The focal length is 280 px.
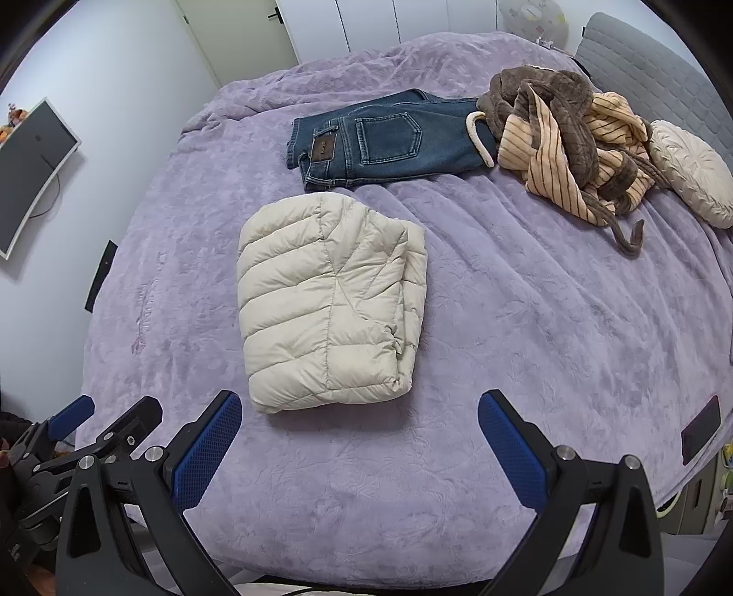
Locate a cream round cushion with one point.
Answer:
(691,174)

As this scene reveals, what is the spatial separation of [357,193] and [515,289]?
0.323 m

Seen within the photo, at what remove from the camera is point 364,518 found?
10.87 inches

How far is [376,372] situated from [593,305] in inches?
14.03

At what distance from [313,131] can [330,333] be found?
0.494m

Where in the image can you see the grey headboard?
(650, 63)

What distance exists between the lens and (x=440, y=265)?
39.8 cm

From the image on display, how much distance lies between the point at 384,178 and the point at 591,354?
1.516 ft

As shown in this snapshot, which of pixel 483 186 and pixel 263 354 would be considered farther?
pixel 483 186

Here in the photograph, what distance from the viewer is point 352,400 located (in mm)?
272

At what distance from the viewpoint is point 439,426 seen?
12.29 inches

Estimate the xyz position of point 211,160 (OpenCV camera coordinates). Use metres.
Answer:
(-0.445, -0.457, 0.673)

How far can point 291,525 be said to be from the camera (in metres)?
0.280

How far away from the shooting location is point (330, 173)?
1.616 ft

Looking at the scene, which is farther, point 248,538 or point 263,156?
point 263,156

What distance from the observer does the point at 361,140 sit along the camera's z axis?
19.56 inches

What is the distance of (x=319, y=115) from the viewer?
1.985ft

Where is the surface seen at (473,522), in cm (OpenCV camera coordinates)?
(13.5, 25.0, 24.9)

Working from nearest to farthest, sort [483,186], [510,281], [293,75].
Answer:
[510,281], [483,186], [293,75]
